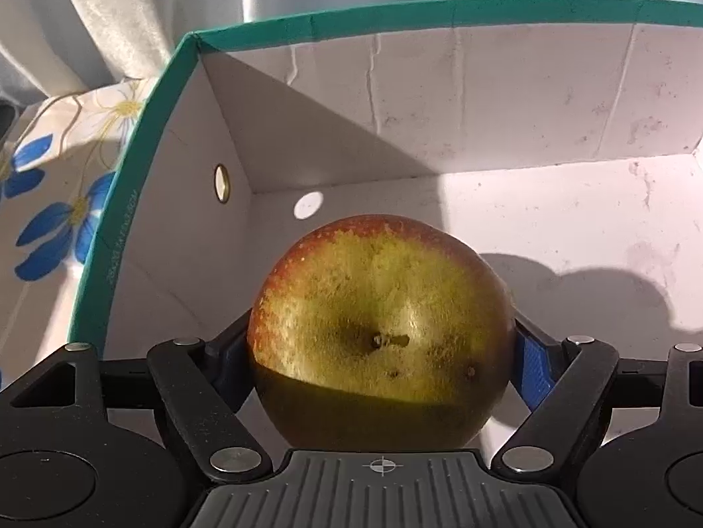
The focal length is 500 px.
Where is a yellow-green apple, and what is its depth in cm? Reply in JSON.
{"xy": [380, 309], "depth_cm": 10.5}
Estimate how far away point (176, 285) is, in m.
0.172
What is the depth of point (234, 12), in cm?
33.0
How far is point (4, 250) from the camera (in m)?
0.264
